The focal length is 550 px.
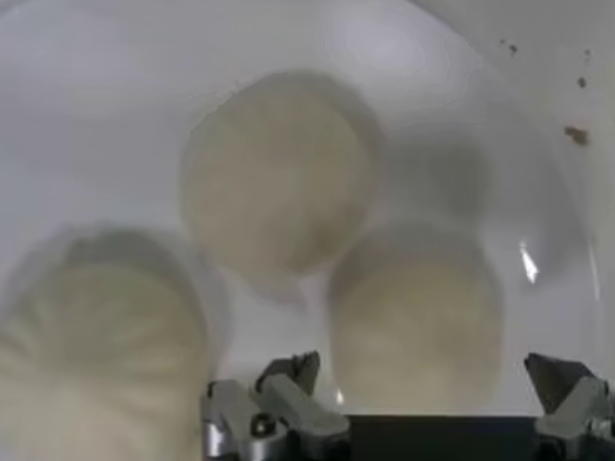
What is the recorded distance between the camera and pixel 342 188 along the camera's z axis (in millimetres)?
257

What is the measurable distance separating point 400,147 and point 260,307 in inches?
3.86

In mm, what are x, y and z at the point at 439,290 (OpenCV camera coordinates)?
(64, 29, 263)

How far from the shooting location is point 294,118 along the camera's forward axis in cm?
25.3

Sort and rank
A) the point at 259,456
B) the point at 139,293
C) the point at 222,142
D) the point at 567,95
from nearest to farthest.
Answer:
the point at 259,456
the point at 139,293
the point at 222,142
the point at 567,95

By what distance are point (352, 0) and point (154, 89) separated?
0.304ft

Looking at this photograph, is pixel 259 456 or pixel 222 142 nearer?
pixel 259 456

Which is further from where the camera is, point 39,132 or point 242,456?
point 39,132

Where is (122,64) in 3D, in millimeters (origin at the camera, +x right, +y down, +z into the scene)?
(-73, -67, 238)

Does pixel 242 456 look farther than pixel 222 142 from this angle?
No

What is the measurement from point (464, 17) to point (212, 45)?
0.13 m

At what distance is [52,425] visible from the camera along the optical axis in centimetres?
21.0

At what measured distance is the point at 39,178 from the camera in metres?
0.24

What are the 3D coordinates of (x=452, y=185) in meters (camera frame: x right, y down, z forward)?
(0.071, -0.022, 0.262)

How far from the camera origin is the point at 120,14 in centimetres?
23.4

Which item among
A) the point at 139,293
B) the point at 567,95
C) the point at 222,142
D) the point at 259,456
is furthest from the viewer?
the point at 567,95

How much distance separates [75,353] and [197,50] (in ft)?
0.42

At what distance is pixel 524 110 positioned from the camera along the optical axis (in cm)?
26.3

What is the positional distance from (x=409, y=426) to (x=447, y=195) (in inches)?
5.28

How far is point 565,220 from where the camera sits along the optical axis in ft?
0.86

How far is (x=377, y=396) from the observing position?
0.846ft

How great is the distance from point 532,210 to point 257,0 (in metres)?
0.16

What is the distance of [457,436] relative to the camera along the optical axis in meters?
0.15
